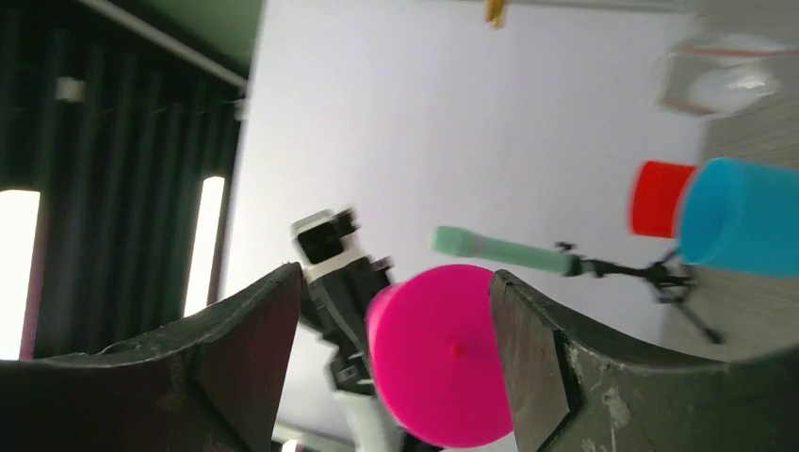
(1) Suppose the red cup at pixel (661, 179) and the pink disc at pixel (436, 367) traded spots. Would the red cup at pixel (661, 179) then be farther from the camera than the pink disc at pixel (436, 367)?
Solution: no
(2) On a mirror-reversed display of this view, which side of the red cup at pixel (661, 179) would the pink disc at pixel (436, 367) show up on, right or left?
Solution: right
(3) After rotating the image 180 degrees, would the pink disc at pixel (436, 367) be shown lower than the red cup at pixel (661, 179)?
Solution: no
(4) For the pink disc at pixel (436, 367) to have a larger x coordinate than the red cup at pixel (661, 179), which way must the x-axis increase across the image: left or right?
Solution: left
